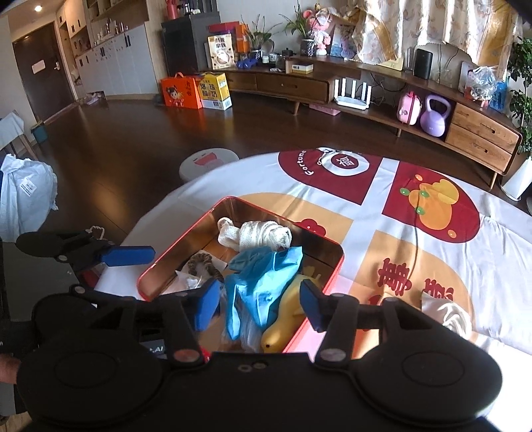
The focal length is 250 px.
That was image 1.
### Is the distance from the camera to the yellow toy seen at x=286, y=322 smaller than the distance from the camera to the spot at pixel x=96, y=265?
No.

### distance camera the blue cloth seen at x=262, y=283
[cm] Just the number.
25.0

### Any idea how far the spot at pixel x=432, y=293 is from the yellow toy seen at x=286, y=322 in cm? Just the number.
22.6

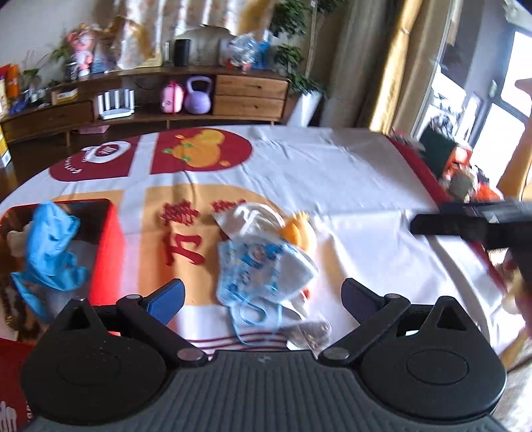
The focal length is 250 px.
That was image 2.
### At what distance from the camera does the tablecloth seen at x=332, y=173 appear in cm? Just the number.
51.8

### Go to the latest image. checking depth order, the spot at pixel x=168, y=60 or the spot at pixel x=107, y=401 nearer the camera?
spot at pixel x=107, y=401

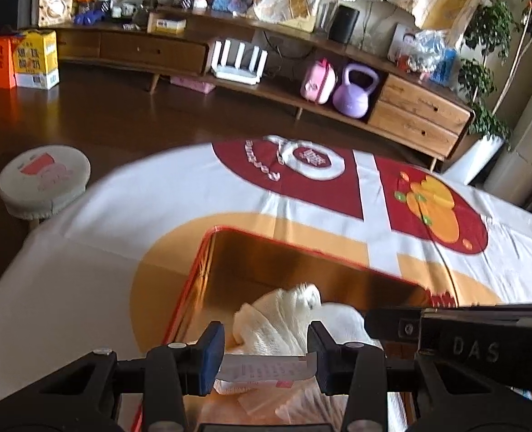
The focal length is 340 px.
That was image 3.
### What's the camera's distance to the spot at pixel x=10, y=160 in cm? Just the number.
107.2

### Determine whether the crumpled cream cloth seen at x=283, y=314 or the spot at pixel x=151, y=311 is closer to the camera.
crumpled cream cloth seen at x=283, y=314

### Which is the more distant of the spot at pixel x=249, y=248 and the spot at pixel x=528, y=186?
spot at pixel x=528, y=186

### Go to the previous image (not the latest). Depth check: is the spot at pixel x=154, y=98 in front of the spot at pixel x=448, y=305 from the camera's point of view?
No.

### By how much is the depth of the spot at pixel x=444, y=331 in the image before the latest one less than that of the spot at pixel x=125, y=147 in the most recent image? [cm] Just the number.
122.9

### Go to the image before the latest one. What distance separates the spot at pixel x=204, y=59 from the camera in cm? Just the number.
158.3

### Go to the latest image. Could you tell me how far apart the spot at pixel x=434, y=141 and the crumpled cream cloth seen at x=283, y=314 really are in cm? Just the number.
172.7

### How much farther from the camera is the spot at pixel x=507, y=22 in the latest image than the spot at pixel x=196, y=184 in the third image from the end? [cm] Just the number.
72.6

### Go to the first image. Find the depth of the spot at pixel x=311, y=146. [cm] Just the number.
146.7

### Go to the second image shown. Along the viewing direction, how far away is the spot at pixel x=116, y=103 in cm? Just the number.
141.0

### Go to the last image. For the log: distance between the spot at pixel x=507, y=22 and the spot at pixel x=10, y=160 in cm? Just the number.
238.2

